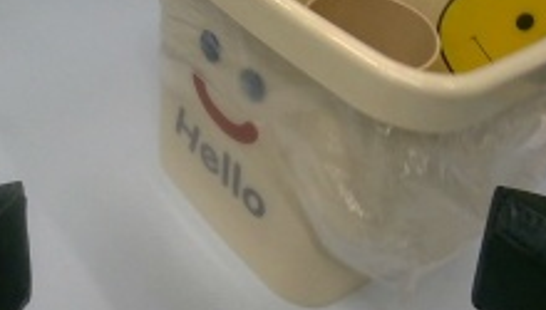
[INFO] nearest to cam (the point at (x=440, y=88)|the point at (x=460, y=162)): The point at (x=440, y=88).
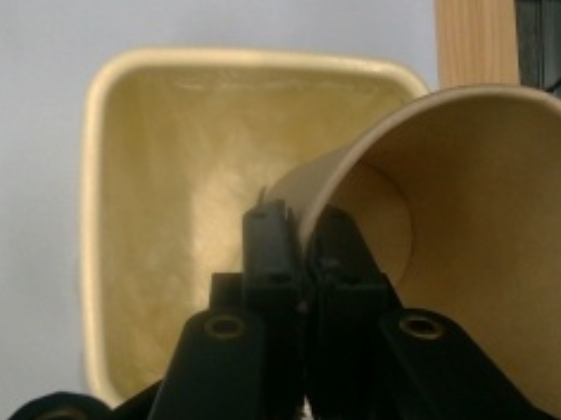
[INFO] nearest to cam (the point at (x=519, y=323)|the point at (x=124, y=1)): The point at (x=519, y=323).
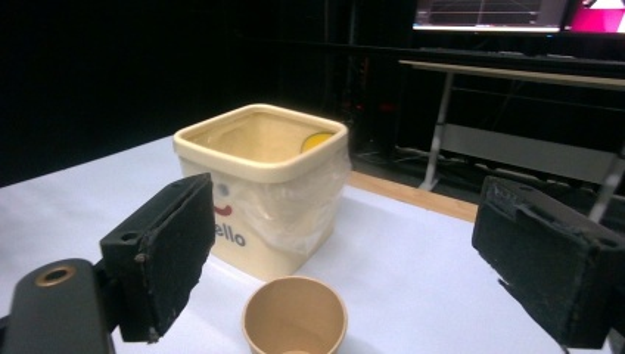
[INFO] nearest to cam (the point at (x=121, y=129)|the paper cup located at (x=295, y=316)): The paper cup located at (x=295, y=316).
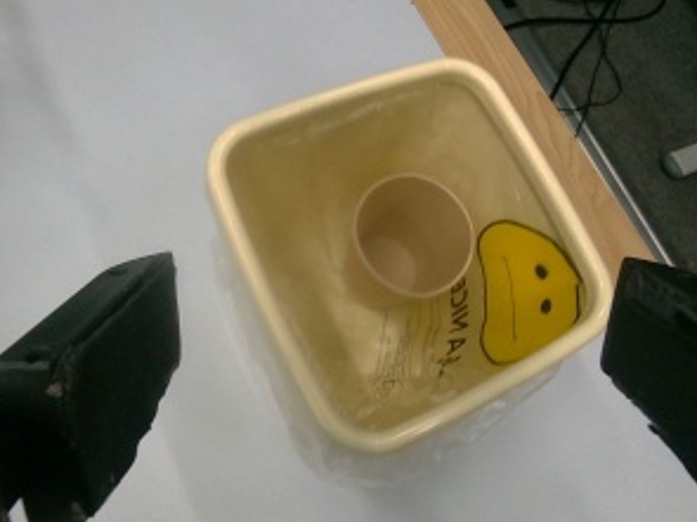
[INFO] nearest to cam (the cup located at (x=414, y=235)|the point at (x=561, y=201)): The point at (x=561, y=201).
